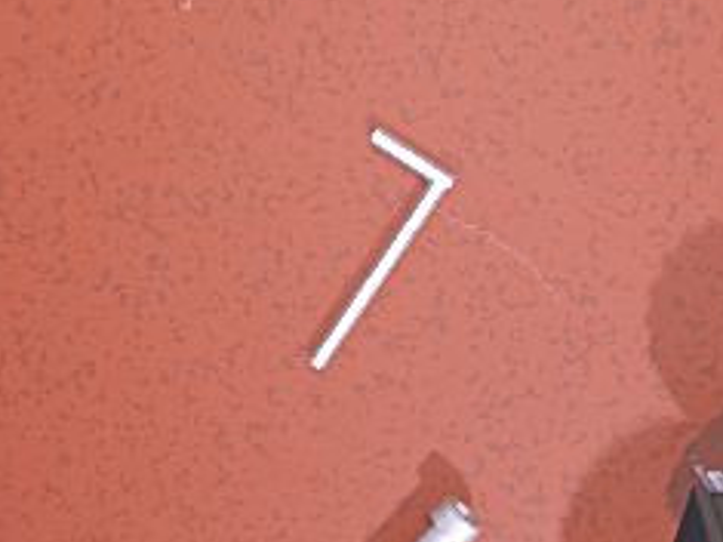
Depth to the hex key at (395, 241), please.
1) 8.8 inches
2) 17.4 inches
1
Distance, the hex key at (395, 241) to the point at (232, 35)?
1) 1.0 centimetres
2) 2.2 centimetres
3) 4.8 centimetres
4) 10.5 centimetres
3
